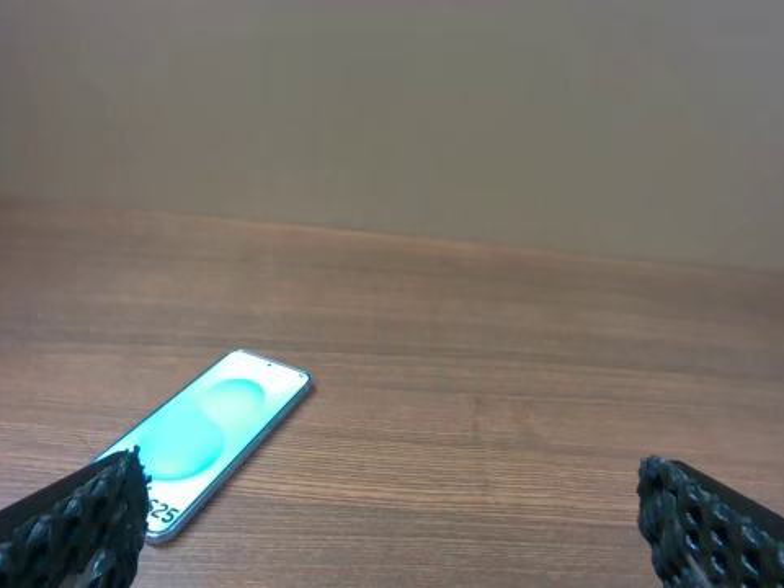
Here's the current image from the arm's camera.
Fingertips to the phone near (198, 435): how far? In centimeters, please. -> 25.8 cm
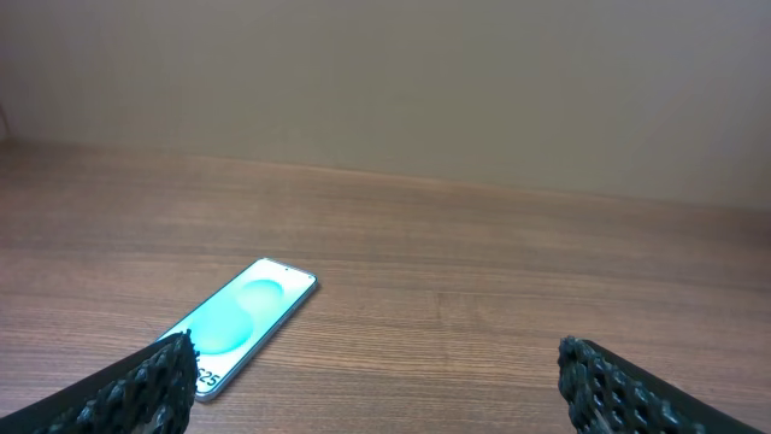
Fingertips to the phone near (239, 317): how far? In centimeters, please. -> 25.9 cm
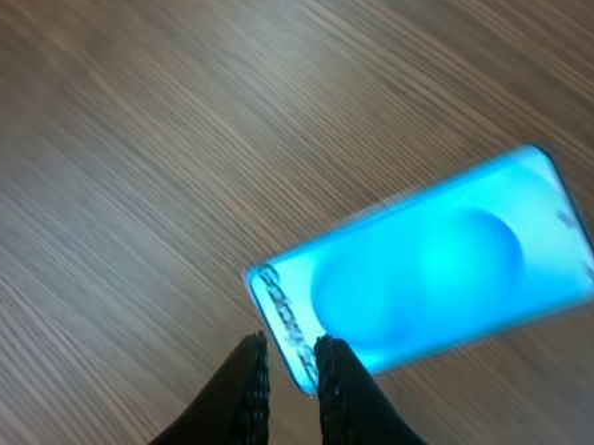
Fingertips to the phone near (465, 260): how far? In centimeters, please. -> 12.1 cm
